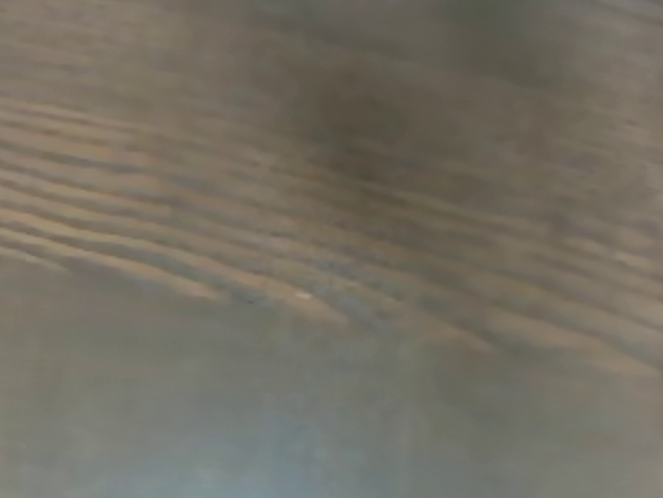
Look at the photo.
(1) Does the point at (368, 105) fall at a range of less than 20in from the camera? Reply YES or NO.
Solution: YES
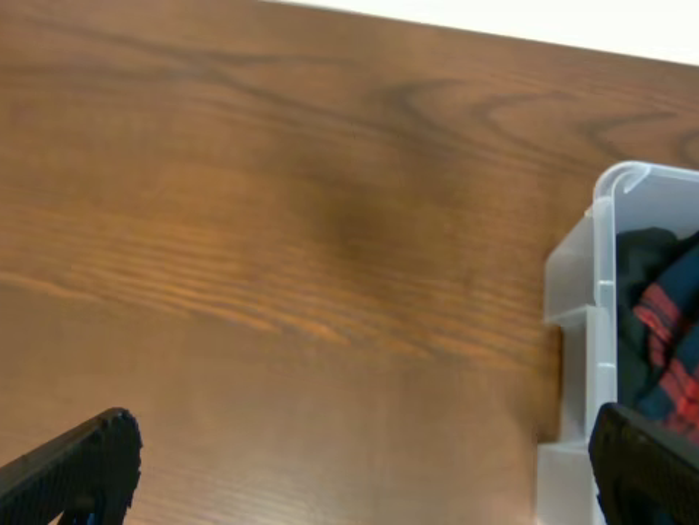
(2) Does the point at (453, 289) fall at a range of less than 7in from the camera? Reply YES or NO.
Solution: NO
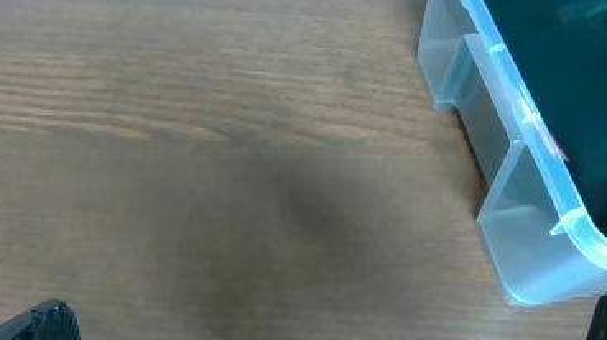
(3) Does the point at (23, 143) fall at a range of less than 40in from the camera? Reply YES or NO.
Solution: YES
